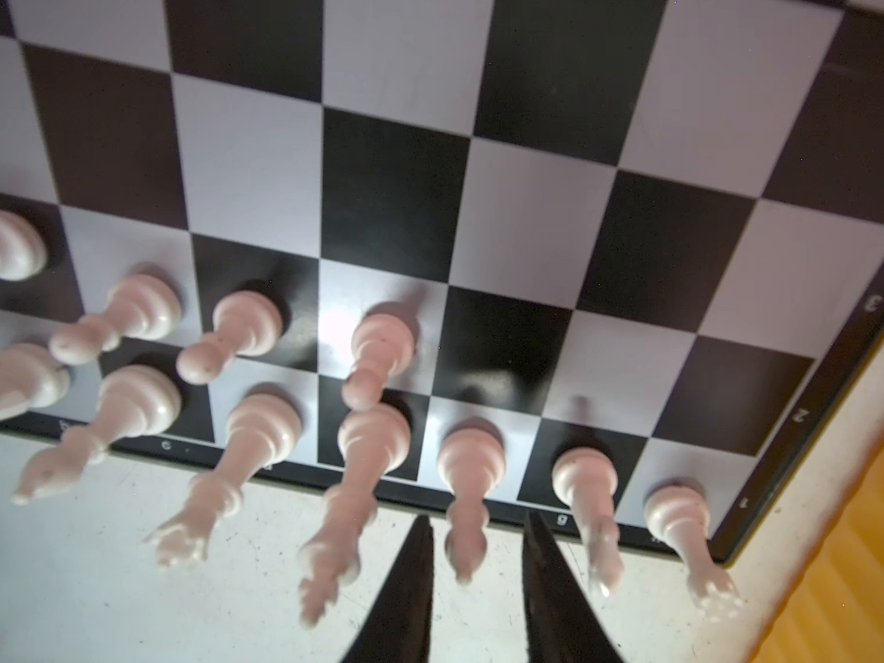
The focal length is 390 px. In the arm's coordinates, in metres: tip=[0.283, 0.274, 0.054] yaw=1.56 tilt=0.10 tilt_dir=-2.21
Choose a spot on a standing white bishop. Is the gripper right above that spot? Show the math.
Standing white bishop: pixel (471, 478)
Where the gripper would land: (469, 535)
Offset right in the image ≈ 0.000 m
Offset up in the image ≈ 0.006 m
Image right, in the arm's axes = (cos(yaw), sin(yaw)) = (cos(1.56), sin(1.56)) = (0.011, 1.000)
Image up, in the arm's axes = (-sin(yaw), cos(yaw)) = (-1.000, 0.011)
Move = offset right × image right + offset up × image up = 0.000 × (0.011, 1.000) + 0.006 × (-1.000, 0.011) = (-0.006, 0.000) m
Target = tip + move = (0.283, 0.274) + (-0.006, 0.000) = (0.277, 0.274) m
Distance to move = √((-0.006)² + 0.000²) = 0.006 m
Lined up (within 0.02 m)? 0.006 < 0.02, so yes
